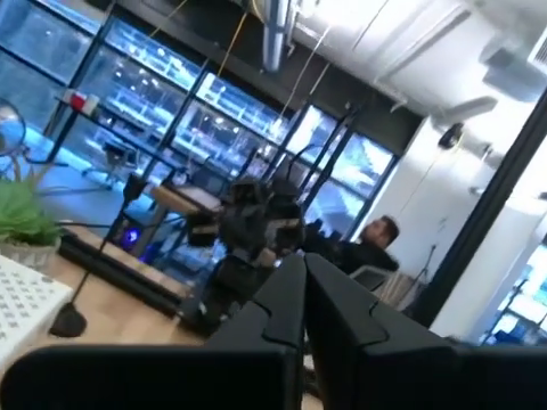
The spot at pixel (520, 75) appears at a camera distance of 2.68 meters.
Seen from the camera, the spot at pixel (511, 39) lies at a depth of 2.53 meters.
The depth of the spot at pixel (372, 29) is 3.39 meters.
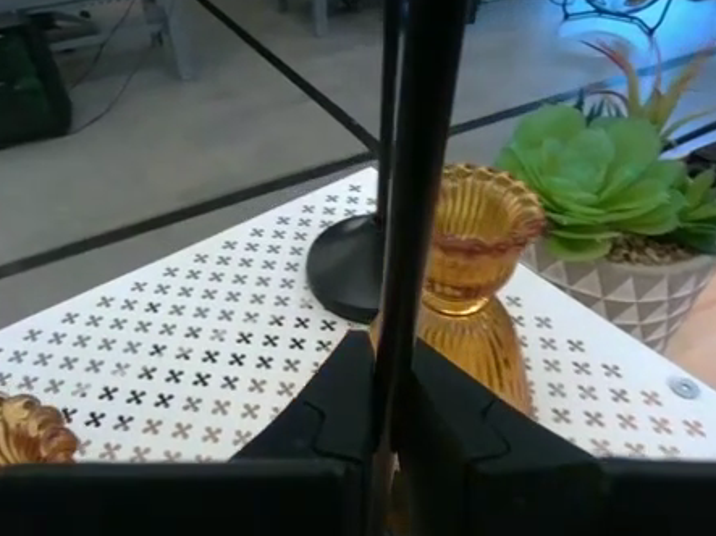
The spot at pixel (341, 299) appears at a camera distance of 0.23 meters.
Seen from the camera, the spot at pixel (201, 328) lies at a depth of 0.23 meters.
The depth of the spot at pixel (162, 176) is 2.13 meters.
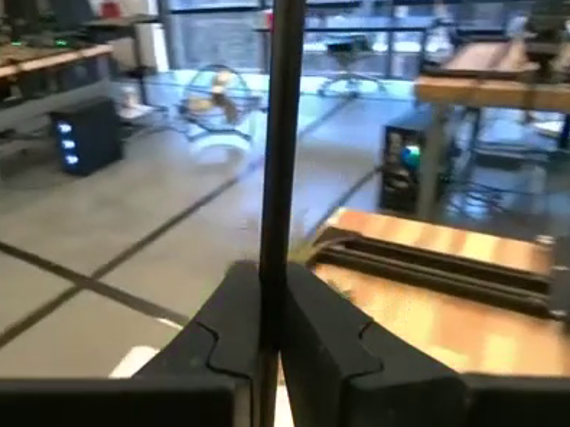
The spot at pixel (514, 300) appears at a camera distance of 0.64 meters.
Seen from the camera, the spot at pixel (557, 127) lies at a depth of 3.04 meters.
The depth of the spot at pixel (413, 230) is 0.83 meters.
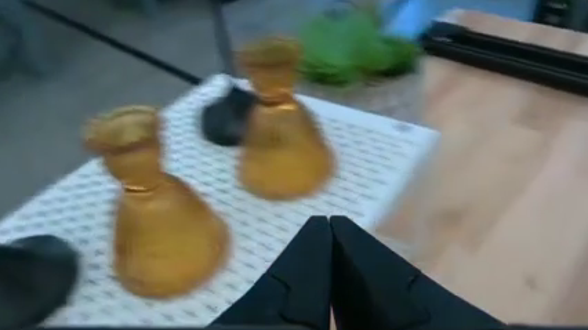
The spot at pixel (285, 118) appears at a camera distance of 0.28 meters.
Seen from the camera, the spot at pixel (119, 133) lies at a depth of 0.21 meters.
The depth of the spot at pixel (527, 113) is 0.57 meters.
